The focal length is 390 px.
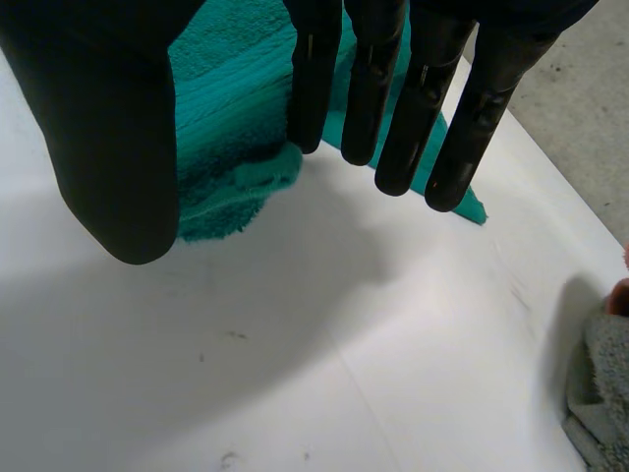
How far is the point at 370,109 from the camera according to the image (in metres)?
0.138

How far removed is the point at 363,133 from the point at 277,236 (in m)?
0.051

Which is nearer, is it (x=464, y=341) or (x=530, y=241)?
(x=464, y=341)

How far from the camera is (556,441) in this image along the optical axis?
0.598ft

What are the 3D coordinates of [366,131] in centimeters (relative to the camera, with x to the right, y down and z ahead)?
(2.0, -3.7, 14.3)

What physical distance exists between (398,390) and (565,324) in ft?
0.594

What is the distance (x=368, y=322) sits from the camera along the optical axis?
15.6 centimetres

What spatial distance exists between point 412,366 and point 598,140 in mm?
523

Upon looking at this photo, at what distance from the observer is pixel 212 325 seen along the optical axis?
0.117 m

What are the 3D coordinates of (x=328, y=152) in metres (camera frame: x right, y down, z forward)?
(0.010, -0.043, 0.210)

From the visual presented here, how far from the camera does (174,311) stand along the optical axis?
0.371 ft

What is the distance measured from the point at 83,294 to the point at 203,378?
3.9 centimetres

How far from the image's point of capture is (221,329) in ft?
0.388

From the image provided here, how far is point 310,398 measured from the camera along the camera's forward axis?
122 millimetres

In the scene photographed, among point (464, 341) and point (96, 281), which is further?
point (464, 341)

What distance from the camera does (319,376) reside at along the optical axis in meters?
0.129

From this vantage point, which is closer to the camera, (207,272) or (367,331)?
(207,272)

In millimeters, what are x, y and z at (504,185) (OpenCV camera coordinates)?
(176, -43, 351)

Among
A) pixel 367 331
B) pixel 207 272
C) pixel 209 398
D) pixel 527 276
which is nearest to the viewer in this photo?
pixel 209 398

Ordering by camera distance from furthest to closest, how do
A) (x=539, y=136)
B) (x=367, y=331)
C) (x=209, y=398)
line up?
1. (x=539, y=136)
2. (x=367, y=331)
3. (x=209, y=398)

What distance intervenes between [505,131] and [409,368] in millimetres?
426

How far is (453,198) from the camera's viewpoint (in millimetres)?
130

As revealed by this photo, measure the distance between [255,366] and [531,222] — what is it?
0.307 m
